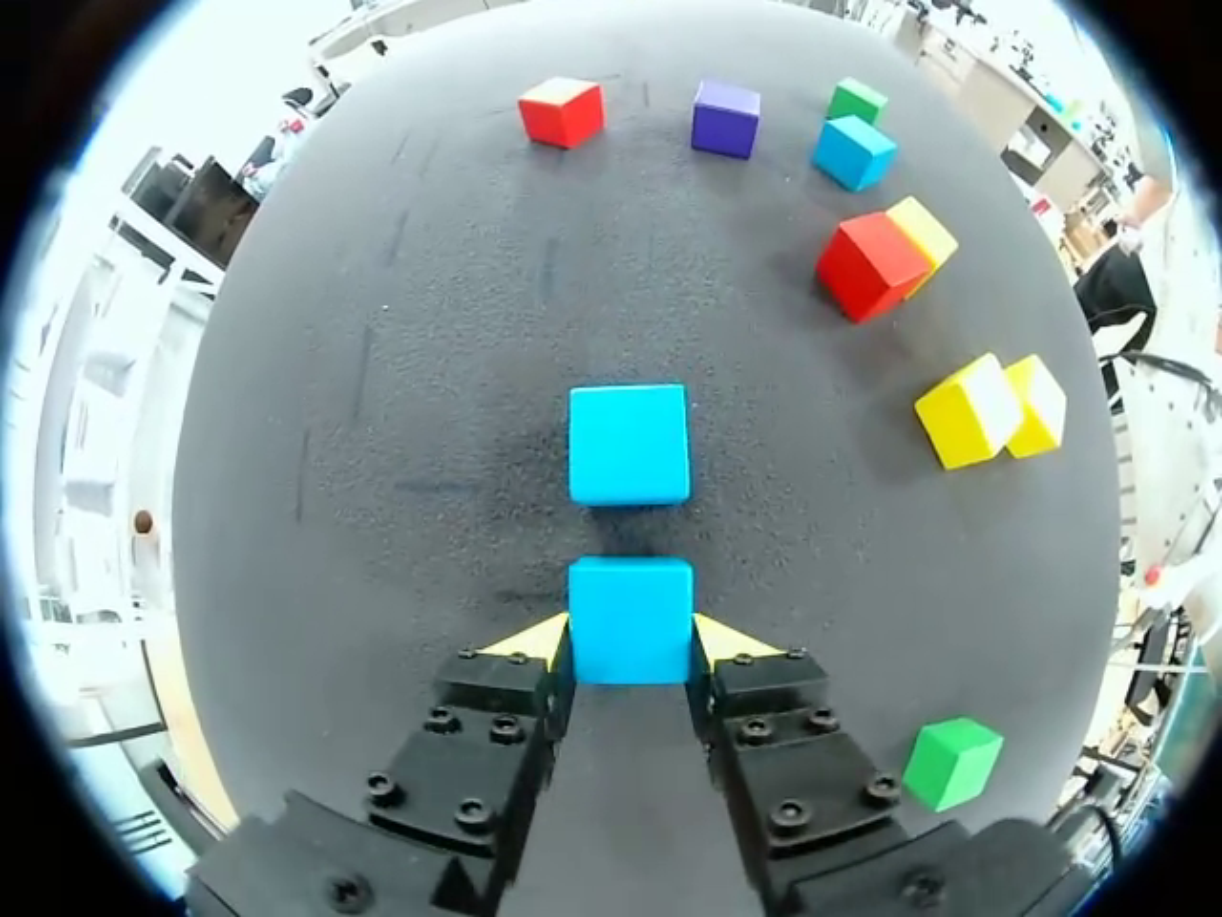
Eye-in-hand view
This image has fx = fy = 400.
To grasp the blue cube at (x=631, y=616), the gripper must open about 0.033m.
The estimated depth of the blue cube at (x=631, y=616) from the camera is 0.100m.
